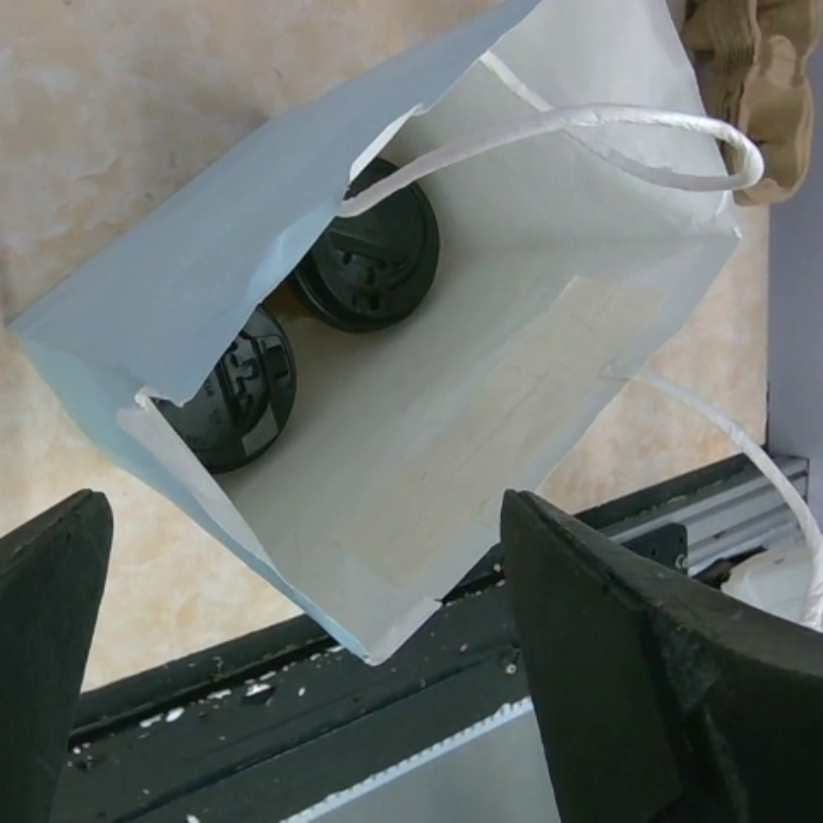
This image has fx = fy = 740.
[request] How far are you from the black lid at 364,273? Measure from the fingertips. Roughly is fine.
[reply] 9 inches
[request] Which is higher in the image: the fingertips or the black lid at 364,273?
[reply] The black lid at 364,273
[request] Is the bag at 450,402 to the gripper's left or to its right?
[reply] Right
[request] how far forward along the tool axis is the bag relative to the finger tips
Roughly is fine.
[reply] 5 inches
